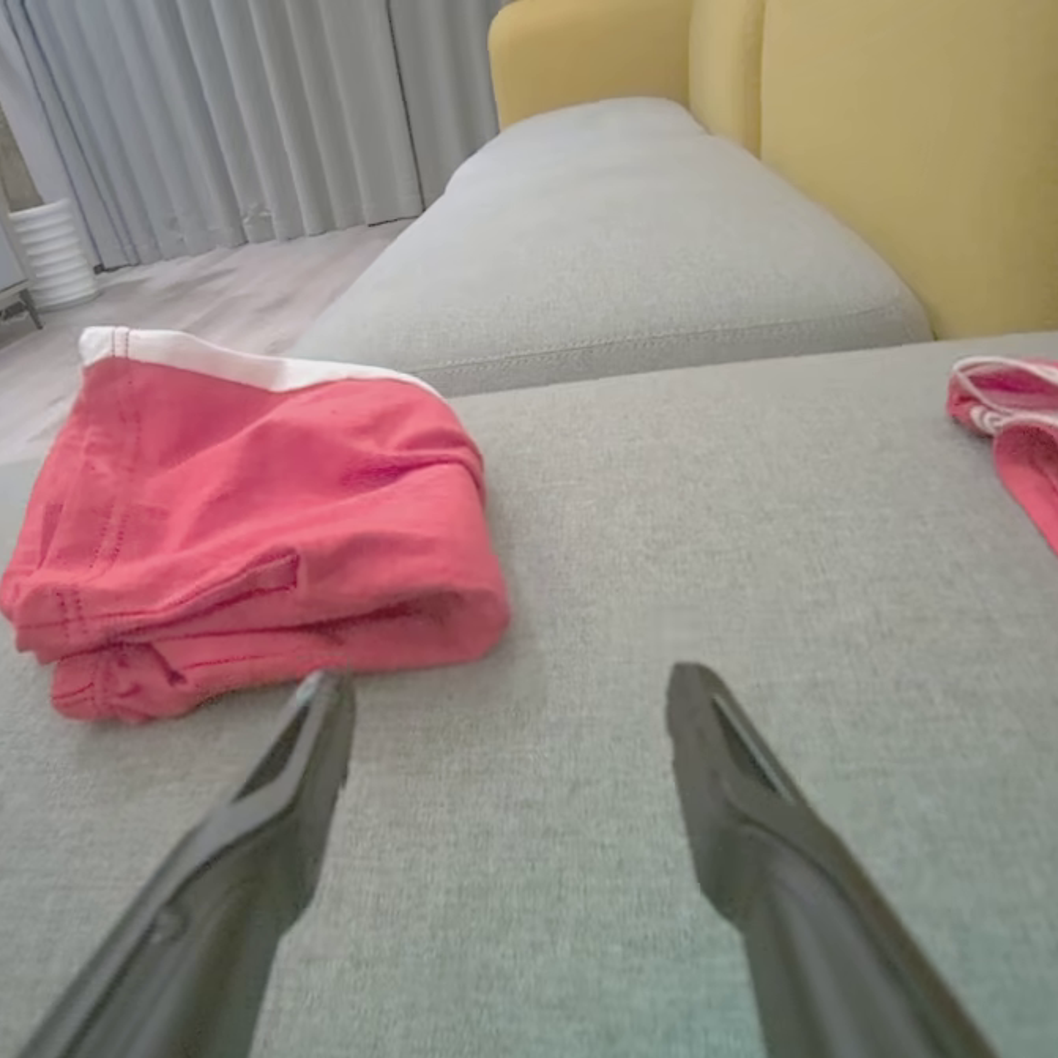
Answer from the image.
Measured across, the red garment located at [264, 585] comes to 0.151 m.
